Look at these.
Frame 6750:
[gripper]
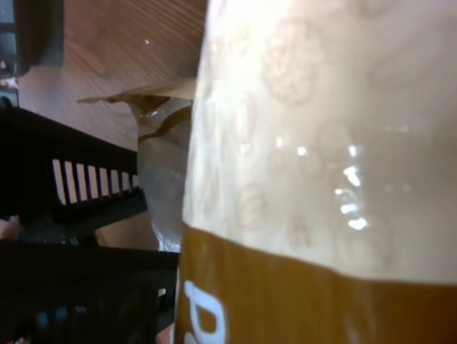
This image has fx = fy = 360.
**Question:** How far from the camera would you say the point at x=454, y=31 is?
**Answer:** 7.8 cm

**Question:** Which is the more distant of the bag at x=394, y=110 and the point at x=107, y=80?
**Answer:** the point at x=107, y=80

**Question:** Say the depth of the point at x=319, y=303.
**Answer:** 7.0 cm

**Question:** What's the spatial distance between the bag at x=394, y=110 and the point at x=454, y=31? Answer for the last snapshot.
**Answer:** 2.2 cm

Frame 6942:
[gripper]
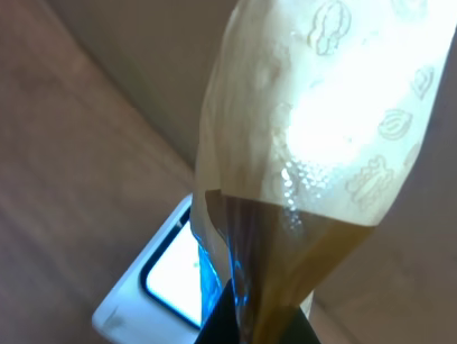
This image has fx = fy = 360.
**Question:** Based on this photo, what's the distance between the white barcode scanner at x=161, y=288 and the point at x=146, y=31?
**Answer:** 25.8 cm

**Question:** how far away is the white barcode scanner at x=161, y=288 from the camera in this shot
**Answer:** 27.3 cm

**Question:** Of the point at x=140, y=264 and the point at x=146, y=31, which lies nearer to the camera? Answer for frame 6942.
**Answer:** the point at x=140, y=264

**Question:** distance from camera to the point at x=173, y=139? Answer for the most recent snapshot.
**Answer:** 41.8 cm

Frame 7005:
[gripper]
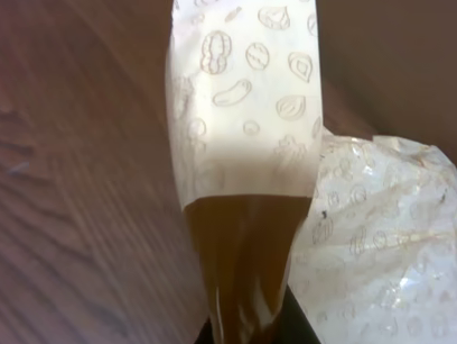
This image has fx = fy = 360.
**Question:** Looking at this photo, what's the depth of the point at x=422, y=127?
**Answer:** 28.8 cm

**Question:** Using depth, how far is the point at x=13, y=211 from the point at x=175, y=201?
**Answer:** 10.5 cm

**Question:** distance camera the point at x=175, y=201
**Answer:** 27.4 cm

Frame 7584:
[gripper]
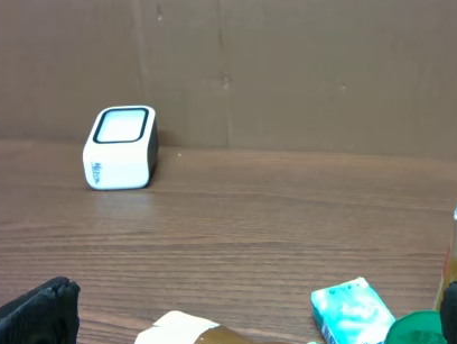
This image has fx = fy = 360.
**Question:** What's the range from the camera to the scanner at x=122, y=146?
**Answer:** 52.5 cm

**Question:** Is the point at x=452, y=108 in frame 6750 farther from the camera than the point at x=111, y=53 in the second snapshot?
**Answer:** no

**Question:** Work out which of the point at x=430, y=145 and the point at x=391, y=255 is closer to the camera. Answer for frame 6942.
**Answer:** the point at x=430, y=145

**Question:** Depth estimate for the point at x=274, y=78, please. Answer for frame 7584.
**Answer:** 58.0 cm

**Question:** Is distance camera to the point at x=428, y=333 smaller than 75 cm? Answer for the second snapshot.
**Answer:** yes

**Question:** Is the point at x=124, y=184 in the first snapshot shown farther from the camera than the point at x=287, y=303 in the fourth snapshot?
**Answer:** no

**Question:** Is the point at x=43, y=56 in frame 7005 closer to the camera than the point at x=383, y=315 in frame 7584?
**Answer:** no

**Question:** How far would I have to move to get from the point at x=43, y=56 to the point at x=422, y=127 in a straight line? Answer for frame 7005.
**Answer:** 32.5 cm

